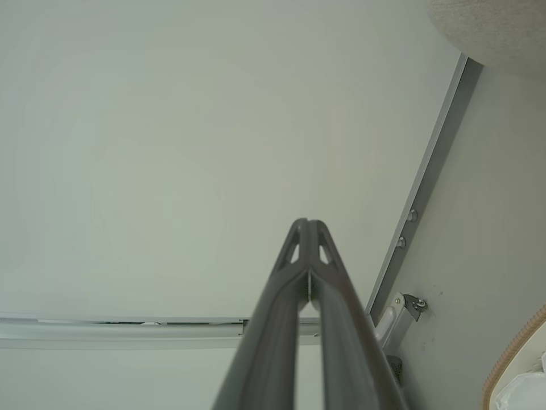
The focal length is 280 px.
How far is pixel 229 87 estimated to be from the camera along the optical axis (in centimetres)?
57.7

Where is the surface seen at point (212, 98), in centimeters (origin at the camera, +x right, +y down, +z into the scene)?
(-12.4, -22.0, 58.7)

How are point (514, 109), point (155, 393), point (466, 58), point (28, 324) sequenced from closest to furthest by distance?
1. point (514, 109)
2. point (466, 58)
3. point (155, 393)
4. point (28, 324)

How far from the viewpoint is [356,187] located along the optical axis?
691mm

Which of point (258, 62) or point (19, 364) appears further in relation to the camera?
point (19, 364)

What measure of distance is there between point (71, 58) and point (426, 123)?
74.1 cm

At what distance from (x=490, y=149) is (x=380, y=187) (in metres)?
0.25

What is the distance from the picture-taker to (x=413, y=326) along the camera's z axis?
76.8 cm

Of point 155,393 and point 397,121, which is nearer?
point 397,121

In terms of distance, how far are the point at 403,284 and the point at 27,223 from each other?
40.26 inches

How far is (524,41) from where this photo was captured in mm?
193

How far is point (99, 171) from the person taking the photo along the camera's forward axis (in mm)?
650

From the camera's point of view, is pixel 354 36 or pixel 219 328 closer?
pixel 354 36

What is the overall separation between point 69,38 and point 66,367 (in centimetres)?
73.6

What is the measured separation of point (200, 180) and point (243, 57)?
28.7cm

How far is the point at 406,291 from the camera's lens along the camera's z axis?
2.672 ft

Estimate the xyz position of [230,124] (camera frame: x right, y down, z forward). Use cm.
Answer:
(-9.0, -17.3, 61.4)

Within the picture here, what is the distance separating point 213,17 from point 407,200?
1.999 ft

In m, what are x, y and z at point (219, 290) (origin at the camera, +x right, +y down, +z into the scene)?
(-0.158, 0.253, 0.848)

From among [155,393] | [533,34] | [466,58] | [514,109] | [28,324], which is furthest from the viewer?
[28,324]

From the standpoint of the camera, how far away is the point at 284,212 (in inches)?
28.51

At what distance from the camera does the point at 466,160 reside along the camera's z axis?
610mm

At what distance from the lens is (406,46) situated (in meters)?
0.54
